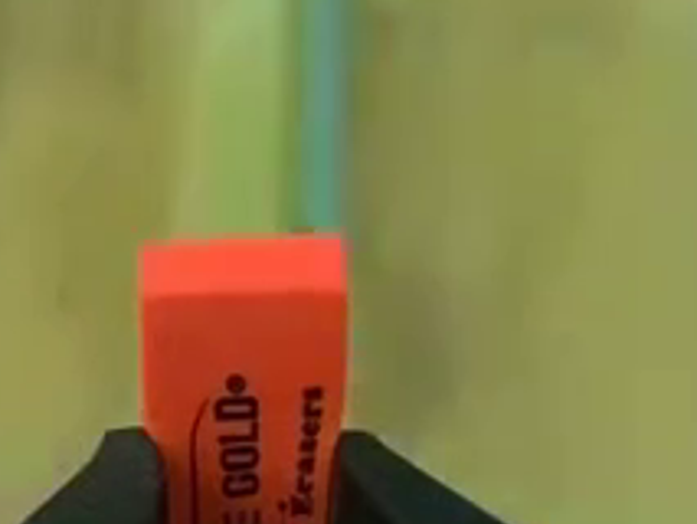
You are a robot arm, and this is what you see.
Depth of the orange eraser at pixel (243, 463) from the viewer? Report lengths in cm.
9.9

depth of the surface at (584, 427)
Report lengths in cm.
26.1

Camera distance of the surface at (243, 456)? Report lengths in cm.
9.9

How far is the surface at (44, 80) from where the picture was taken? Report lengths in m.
0.253

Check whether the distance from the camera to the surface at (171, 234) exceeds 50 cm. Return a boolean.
False

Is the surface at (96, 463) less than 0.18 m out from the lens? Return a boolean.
True

